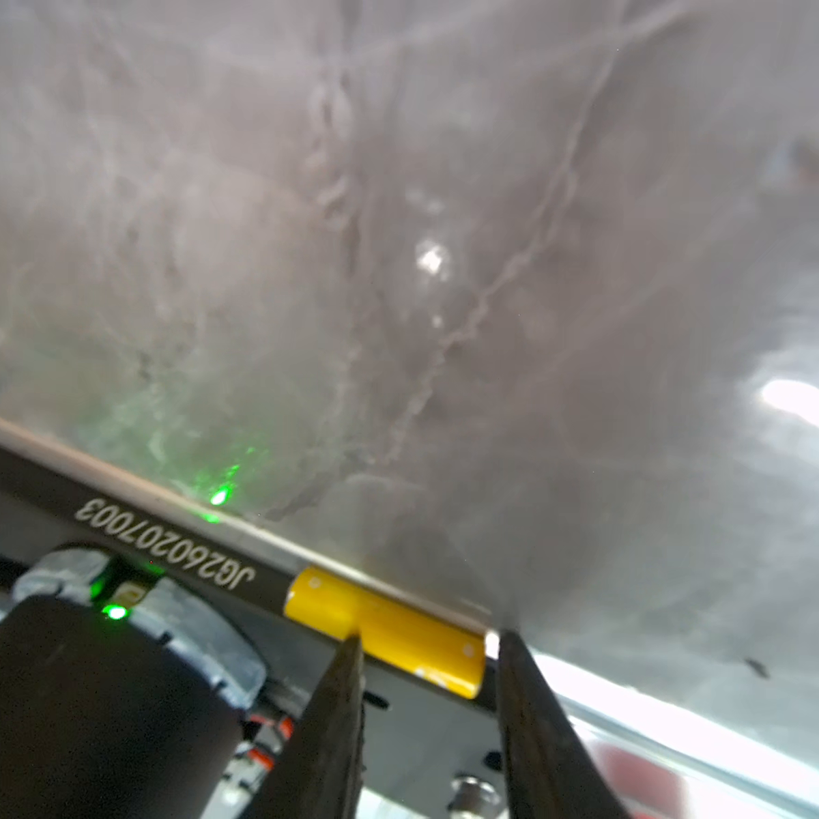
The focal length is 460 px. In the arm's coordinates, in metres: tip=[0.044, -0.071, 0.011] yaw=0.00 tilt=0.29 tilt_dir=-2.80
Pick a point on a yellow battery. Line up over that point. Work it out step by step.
Yellow battery: pixel (419, 643)
Spot straight below the gripper: (437, 631)
Gap right in the image: about -0.003 m
Gap up in the image: about 0.004 m
Image right, in the arm's axes = (cos(yaw), sin(yaw)) = (cos(0.00), sin(0.00)) = (1.000, 0.000)
Image up, in the arm's axes = (-sin(yaw), cos(yaw)) = (0.000, 1.000)
Move = gap right * image right + gap up * image up = -0.003 * (1.000, 0.000) + 0.004 * (0.000, 1.000) = (-0.003, 0.004) m
New position = tip + move = (0.044, -0.071) + (-0.003, 0.004) = (0.041, -0.067) m
Distance to move = sqrt((-0.003)^2 + 0.004^2) = 0.005 m
Already lined up (within 0.02 m)? 0.005 < 0.02, so yes
